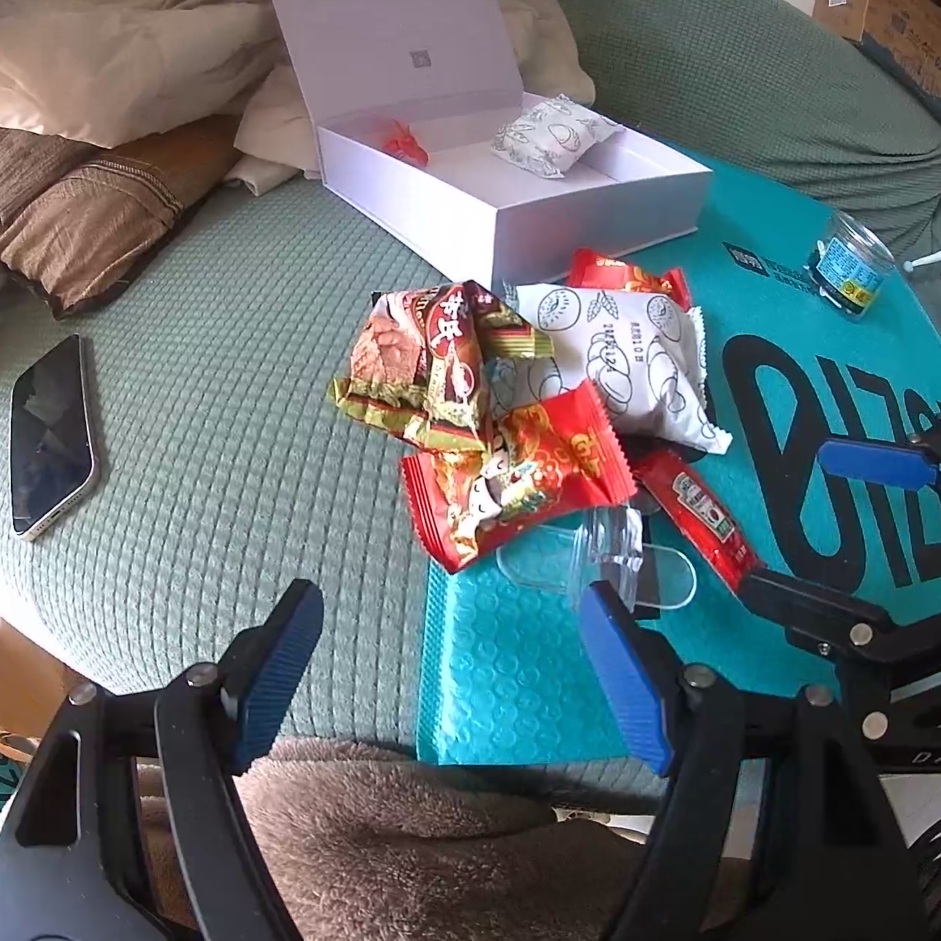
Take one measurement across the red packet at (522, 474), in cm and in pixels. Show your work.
True size ≈ 7.9 cm
Endpoints: (413, 520), (615, 436)
Size in the image = √((615 - 413)² + (520 - 436)²) = 219 px
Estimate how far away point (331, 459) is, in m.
0.183
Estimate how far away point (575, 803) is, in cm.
14.1
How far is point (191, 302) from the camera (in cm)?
23.8
